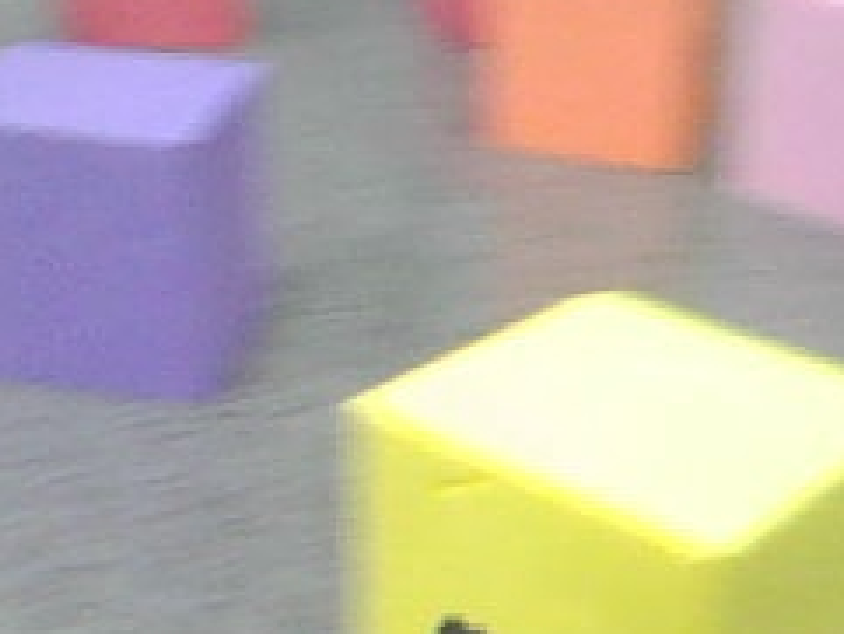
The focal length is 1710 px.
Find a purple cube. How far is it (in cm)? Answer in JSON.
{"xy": [89, 176], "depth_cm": 34.8}
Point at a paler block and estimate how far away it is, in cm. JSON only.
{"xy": [674, 509], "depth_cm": 21.6}
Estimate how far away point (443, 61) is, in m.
0.621
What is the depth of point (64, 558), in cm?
31.6
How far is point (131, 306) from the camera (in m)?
0.361
